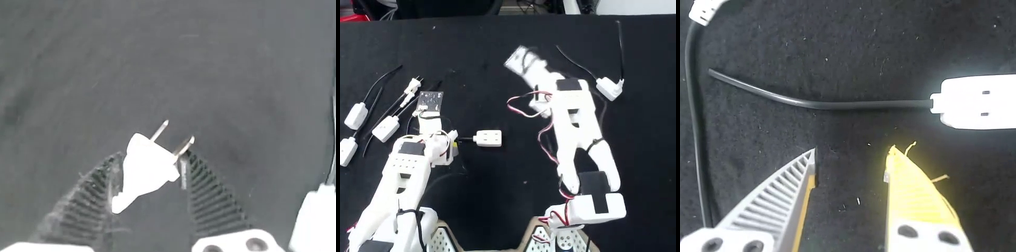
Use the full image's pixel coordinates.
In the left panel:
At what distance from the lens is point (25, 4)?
147 millimetres

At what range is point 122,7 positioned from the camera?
0.534 feet

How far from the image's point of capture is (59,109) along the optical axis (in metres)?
0.162

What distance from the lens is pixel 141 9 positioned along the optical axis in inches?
6.54

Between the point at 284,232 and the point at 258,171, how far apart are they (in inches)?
2.59

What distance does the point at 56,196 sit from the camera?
0.171 m

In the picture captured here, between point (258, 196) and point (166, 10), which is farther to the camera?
point (258, 196)

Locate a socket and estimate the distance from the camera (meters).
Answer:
[321, 228], 0.242 meters

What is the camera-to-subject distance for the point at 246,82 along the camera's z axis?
0.646ft

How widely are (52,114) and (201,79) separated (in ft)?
0.318

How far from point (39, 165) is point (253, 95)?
0.151 meters

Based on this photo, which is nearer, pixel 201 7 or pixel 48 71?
pixel 48 71

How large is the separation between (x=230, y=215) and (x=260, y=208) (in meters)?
0.150

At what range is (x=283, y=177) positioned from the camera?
0.736 ft

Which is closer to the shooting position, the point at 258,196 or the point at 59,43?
the point at 59,43

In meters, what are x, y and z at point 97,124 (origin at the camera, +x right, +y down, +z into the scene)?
(-0.044, -0.001, 0.171)

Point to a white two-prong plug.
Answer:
[147, 166]

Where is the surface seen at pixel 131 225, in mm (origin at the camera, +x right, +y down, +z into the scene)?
(-25, 68, 190)

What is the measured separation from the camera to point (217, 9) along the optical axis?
0.592 feet
